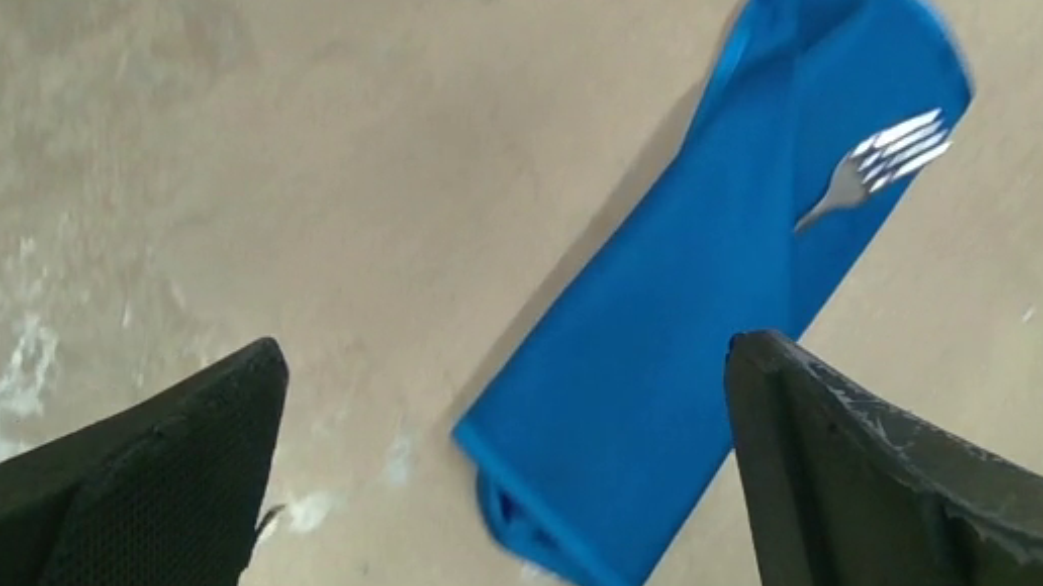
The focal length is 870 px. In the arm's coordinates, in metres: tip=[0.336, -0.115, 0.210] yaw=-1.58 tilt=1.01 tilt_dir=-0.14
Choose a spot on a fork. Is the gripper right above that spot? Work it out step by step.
Fork: pixel (894, 154)
Spot straight below the gripper: (434, 350)
Error right in the image: about 0.197 m
Error up in the image: about 0.086 m
Image right, in the arm's axes = (cos(yaw), sin(yaw)) = (cos(-1.58), sin(-1.58)) = (-0.009, -1.000)
Image up, in the arm's axes = (-sin(yaw), cos(yaw)) = (1.000, -0.009)
Move = error right * image right + error up * image up = 0.197 * (-0.009, -1.000) + 0.086 * (1.000, -0.009) = (0.084, -0.198) m
New position = tip + move = (0.336, -0.115) + (0.084, -0.198) = (0.420, -0.313) m
Length of the move = sqrt(0.084^2 + (-0.198)^2) = 0.215 m
Lined up (within 0.02 m)? 0.215 >= 0.02, so no
